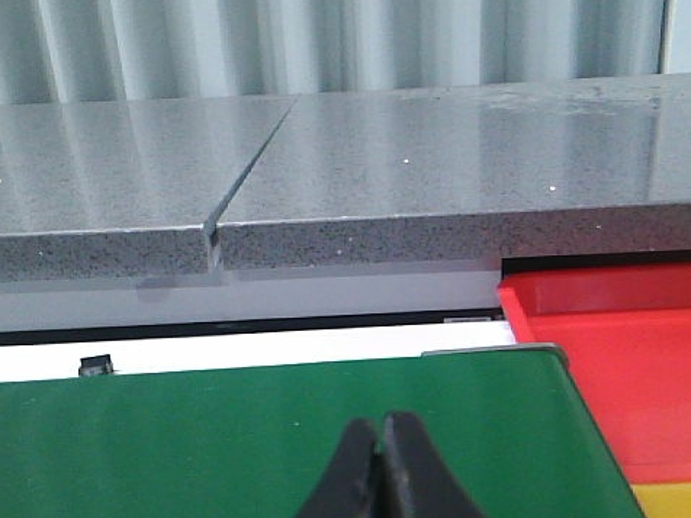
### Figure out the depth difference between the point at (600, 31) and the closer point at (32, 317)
about 49.0 cm

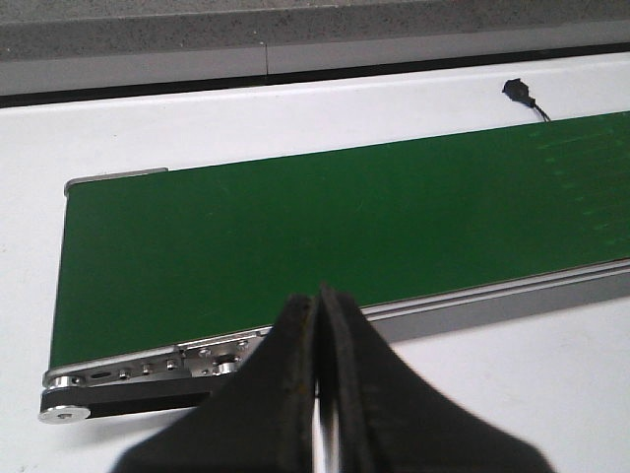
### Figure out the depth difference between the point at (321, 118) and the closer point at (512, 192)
about 14.6 cm

